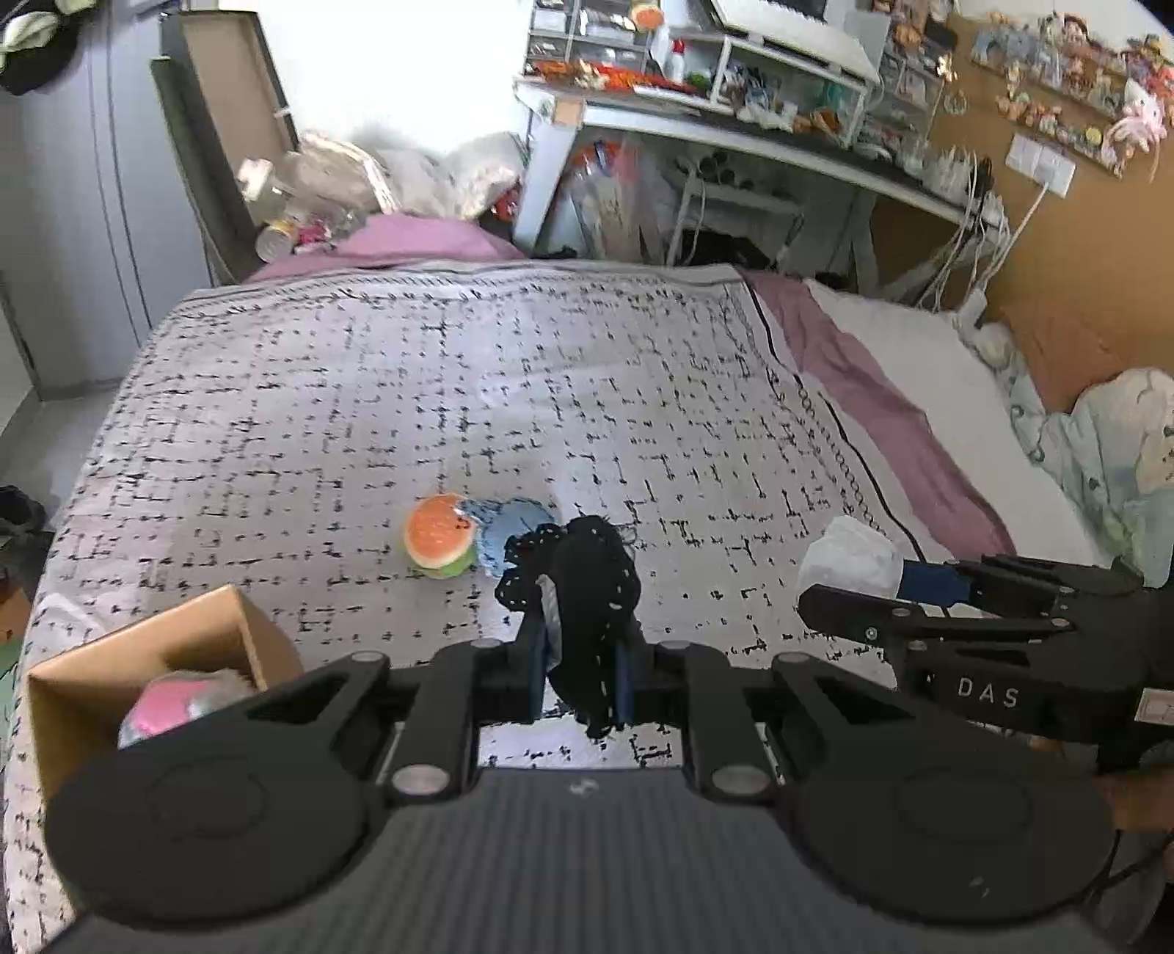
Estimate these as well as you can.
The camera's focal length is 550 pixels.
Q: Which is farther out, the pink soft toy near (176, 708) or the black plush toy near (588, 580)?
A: The pink soft toy, I'd say.
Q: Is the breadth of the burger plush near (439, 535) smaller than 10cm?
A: yes
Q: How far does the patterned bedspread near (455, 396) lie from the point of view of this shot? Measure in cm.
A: Roughly 48.6cm.
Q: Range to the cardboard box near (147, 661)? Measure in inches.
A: Depth: 8.4in.
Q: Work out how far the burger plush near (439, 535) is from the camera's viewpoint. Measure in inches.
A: Roughly 13.6in from the viewpoint.
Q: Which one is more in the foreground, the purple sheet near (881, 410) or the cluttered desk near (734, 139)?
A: Closer: the purple sheet
